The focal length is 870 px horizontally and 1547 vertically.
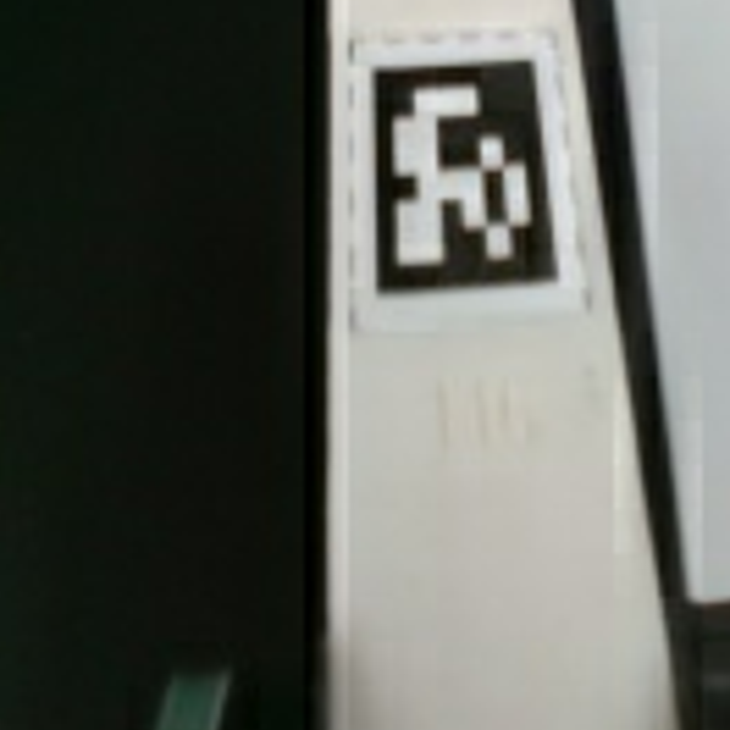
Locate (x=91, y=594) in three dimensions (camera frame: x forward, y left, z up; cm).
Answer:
(17.3, 5.1, -2.4)

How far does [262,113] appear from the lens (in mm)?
209

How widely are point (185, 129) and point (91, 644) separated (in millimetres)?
72

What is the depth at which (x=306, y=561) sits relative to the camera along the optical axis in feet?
0.563

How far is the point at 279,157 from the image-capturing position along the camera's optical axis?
20.5 centimetres

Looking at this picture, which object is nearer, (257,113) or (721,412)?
(721,412)

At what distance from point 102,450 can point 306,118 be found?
6.3cm

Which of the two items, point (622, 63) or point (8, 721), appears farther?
point (622, 63)

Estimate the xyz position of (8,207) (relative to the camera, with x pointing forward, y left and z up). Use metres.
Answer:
(0.204, 0.080, 0.020)

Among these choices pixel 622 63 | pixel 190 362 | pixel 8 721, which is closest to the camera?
pixel 8 721

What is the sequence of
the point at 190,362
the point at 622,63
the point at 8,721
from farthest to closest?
the point at 622,63
the point at 190,362
the point at 8,721

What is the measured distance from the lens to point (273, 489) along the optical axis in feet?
0.580

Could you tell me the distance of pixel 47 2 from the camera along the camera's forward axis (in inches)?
8.88

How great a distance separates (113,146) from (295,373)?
58mm

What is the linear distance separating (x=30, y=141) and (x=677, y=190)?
150 mm

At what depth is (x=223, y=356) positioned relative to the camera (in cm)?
18.8

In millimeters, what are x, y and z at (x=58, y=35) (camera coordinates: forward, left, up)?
(221, 75, 46)

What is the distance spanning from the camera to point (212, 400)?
0.184m

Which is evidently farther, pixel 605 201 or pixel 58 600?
pixel 605 201

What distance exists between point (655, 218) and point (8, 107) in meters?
0.152

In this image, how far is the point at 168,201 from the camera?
0.202m

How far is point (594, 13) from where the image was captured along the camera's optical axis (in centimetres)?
21.4

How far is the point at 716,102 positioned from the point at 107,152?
0.472 ft
